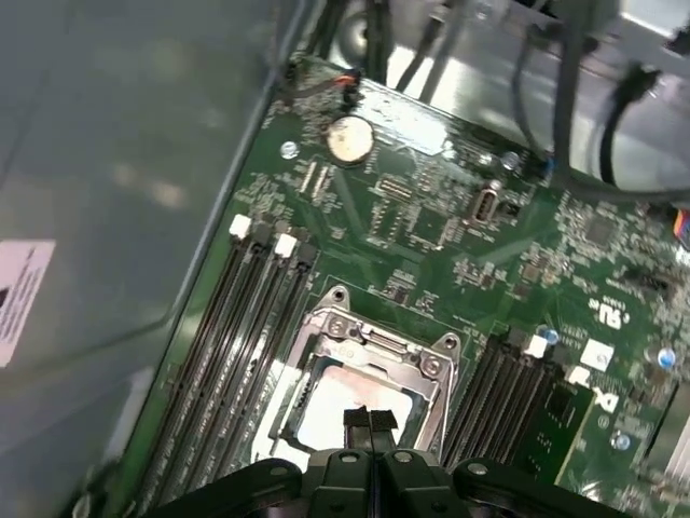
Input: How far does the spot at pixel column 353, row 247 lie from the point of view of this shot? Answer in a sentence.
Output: The distance between the lens and the spot at pixel column 353, row 247 is 0.197 m.
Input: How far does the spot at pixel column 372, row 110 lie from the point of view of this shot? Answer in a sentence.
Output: The distance between the lens and the spot at pixel column 372, row 110 is 0.195 m.
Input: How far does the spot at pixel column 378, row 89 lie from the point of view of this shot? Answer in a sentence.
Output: The distance between the lens and the spot at pixel column 378, row 89 is 0.195 m.
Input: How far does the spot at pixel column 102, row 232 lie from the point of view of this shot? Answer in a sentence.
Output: The distance between the lens and the spot at pixel column 102, row 232 is 0.111 m.
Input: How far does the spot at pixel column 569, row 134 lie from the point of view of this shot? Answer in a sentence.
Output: The distance between the lens and the spot at pixel column 569, row 134 is 0.155 m.
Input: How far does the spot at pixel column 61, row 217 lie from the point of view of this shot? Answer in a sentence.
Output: The distance between the lens and the spot at pixel column 61, row 217 is 0.092 m.
